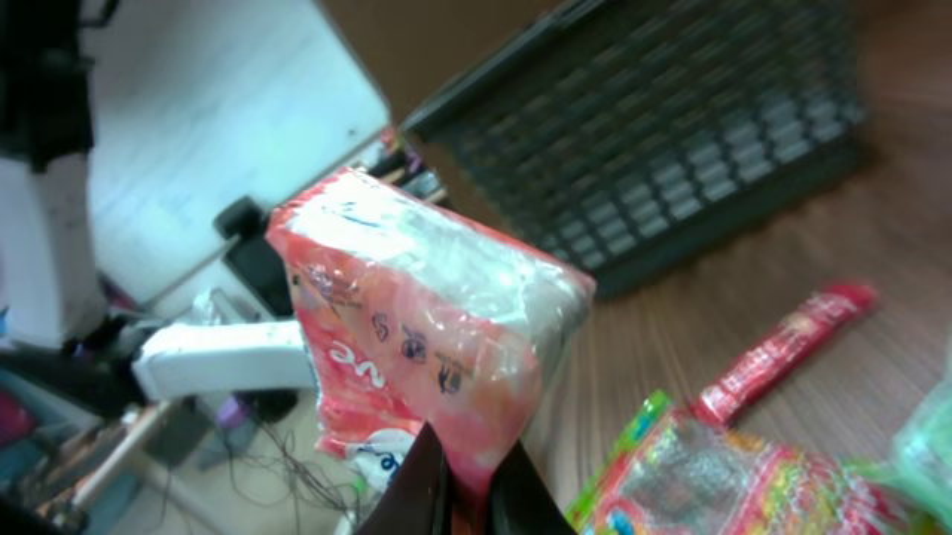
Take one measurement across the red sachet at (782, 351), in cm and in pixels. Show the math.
True size ≈ 3.0 cm
Endpoints: (769, 334), (795, 366)
Size in pixels = √((795 - 769)² + (366 - 334)²) = 41 px
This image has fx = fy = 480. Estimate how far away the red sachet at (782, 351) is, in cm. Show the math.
Depth = focal length × true size / size in pixels = 480 × 3.0 / 41 = 35.1 cm
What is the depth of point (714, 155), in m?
0.46
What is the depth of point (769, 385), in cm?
33.3
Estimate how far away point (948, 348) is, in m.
0.28
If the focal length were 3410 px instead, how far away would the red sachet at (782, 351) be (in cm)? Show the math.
Depth = focal length × true size / size in pixels = 3410 × 3.0 / 41 = 249.5 cm
